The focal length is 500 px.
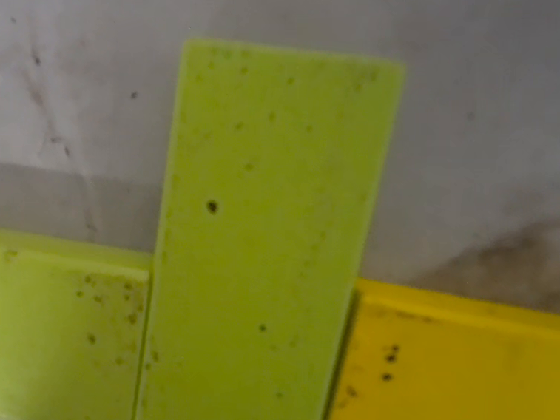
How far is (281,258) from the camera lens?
2.97 inches

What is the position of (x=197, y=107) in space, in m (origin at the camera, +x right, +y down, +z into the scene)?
(-0.012, -0.013, 0.072)

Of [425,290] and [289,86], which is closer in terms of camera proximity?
[289,86]

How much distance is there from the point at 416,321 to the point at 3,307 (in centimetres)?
6.3

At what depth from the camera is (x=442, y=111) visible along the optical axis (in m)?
0.091

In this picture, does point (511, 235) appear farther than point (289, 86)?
Yes

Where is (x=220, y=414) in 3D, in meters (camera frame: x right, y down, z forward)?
(-0.009, 0.030, 0.077)

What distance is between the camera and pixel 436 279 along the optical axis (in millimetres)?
94

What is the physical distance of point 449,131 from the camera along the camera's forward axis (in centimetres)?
9.1

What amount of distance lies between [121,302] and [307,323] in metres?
0.028

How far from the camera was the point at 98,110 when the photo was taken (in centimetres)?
8.4

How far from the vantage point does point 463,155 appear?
9.2 centimetres

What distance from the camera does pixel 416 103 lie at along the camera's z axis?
0.090m

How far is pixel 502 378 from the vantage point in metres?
0.081

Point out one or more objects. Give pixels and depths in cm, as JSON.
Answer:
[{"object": "yellow brick", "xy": [547, 418], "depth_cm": 8.3}]
